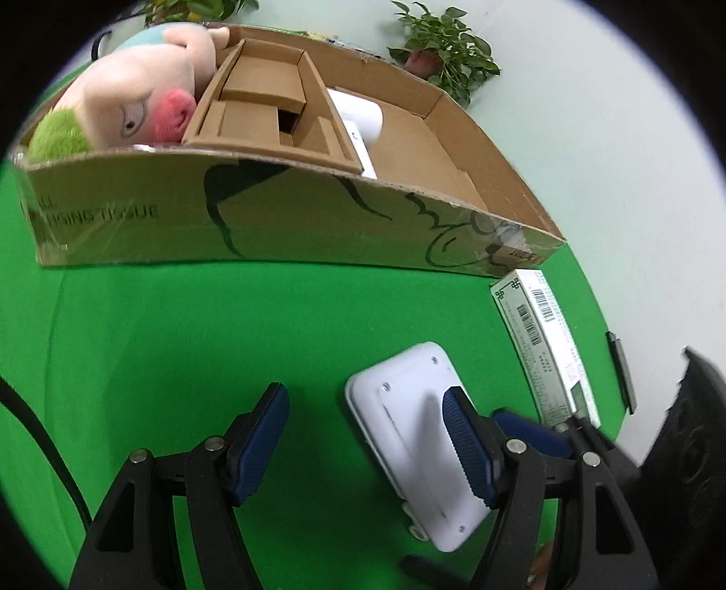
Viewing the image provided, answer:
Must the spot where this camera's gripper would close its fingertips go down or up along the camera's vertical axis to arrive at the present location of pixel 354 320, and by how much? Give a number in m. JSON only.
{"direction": "up", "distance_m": 0.030}

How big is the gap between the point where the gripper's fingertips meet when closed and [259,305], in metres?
0.064

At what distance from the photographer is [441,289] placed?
201 mm

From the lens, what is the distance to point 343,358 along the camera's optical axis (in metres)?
0.140

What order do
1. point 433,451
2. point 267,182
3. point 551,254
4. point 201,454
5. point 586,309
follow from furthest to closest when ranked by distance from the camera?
1. point 586,309
2. point 551,254
3. point 433,451
4. point 267,182
5. point 201,454

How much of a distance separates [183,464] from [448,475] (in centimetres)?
11.3

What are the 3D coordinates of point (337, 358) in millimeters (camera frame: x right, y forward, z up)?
(-13, 139, -23)

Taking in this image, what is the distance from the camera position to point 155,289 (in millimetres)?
108

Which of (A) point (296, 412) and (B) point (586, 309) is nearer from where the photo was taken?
(A) point (296, 412)

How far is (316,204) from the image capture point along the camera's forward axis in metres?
0.112

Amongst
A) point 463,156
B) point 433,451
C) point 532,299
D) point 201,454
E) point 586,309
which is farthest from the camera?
point 586,309

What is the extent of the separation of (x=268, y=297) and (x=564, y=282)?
1.511 feet

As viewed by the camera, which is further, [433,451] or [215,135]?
[433,451]

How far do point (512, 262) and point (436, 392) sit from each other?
6.27 inches

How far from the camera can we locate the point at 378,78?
0.992ft

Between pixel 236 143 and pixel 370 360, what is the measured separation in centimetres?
12.1

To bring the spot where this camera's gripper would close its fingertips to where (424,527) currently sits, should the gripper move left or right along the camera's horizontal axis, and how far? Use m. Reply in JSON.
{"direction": "right", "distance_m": 0.029}

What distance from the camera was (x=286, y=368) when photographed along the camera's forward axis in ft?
0.409

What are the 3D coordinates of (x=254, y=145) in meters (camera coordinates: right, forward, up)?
(-0.039, 0.081, 0.060)

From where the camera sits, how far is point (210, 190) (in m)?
0.086

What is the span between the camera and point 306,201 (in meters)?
0.108

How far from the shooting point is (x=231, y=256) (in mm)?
128

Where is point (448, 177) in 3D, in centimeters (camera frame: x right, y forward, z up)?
(10.3, 29.8, 16.4)

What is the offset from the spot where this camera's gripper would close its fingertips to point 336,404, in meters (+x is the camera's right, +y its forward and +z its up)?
(-0.013, -0.002, -0.009)

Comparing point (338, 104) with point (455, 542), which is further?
point (338, 104)

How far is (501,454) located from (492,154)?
35.5 centimetres

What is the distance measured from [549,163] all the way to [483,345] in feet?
2.194
